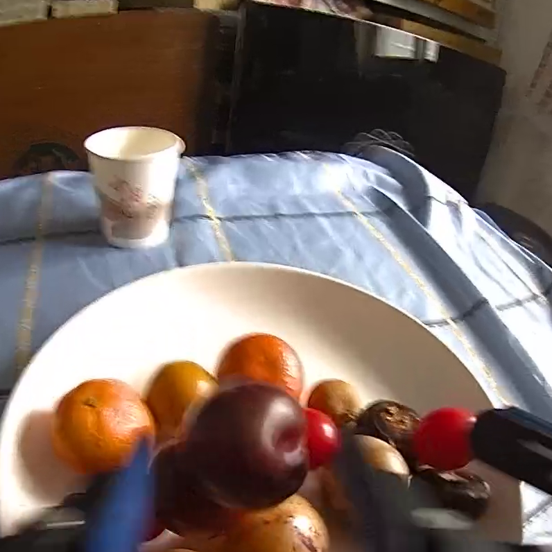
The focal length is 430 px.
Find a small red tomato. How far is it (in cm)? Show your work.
Position in the image: (323, 440)
Edge pixels: (320, 411), (325, 463)
Apparent size = sqrt((325 - 320)^2 + (463 - 411)^2) = 52 px
True size ≈ 2.5 cm
Depth = focal length * true size / apparent size = 430 * 2.5 / 52 = 20.7 cm
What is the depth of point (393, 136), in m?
1.173
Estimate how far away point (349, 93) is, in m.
1.048
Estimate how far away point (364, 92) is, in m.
1.056
